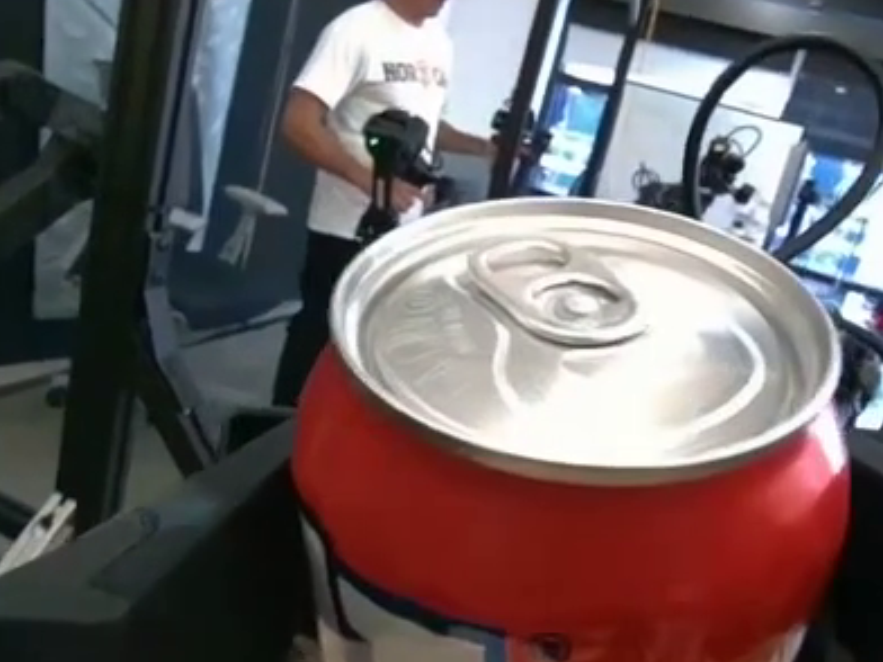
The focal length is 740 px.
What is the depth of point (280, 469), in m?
0.086
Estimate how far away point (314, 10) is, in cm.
327.9
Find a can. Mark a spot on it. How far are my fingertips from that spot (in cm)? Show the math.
Where the fingertips would meet: at (576, 453), depth: about 10.9 cm
Can: at (571, 478), depth: about 6.7 cm
Ahead = object depth - fingertip depth = 6.7 - 10.9 = -4.2 cm
Right of the fingertips: about -0.5 cm
Down from the fingertips: about -0.5 cm
Straight-line distance = sqrt(ahead^2 + right^2 + down^2) = sqrt((-4.2)^2 + (-0.5)^2 + (-0.5)^2) = 4.3 cm
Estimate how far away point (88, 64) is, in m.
2.495
